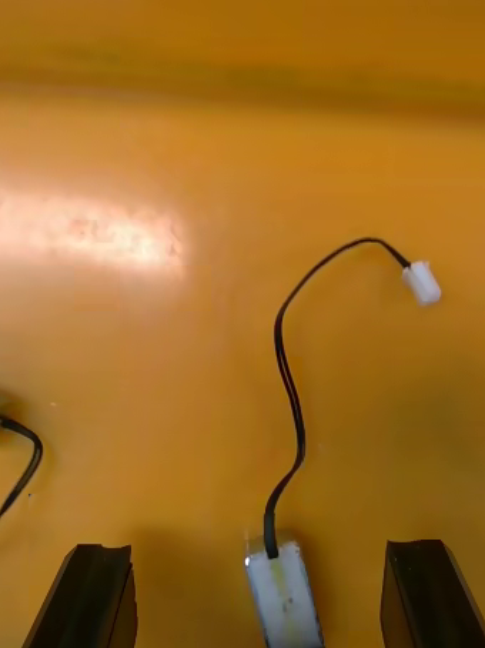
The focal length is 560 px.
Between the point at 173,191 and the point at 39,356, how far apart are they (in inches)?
1.75

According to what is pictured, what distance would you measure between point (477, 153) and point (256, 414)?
0.247 ft

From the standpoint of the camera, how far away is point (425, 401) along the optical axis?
119 millimetres

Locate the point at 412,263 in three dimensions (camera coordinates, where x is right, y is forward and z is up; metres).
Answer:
(0.037, 0.118, 0.013)

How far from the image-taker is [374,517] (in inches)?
4.64

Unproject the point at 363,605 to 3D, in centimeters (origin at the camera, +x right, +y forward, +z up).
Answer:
(2.5, 11.7, -5.8)

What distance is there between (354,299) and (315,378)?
0.019 meters

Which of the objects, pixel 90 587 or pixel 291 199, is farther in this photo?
pixel 291 199

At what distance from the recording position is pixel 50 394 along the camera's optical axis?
0.389 feet

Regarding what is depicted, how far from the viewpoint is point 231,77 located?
121 mm

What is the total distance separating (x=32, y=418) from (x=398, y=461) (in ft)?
0.252

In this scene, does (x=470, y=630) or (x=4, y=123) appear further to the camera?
(x=4, y=123)

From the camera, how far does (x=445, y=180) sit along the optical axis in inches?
4.75

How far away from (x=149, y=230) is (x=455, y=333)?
0.070m

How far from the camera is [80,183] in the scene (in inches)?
4.73

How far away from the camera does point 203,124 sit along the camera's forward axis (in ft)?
0.396

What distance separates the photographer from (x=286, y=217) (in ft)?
0.394

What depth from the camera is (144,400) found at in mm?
119

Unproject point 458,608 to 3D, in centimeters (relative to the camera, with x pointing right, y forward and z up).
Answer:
(3.4, 8.8, -4.4)

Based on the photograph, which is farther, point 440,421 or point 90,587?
point 440,421

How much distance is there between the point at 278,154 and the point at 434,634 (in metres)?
0.093
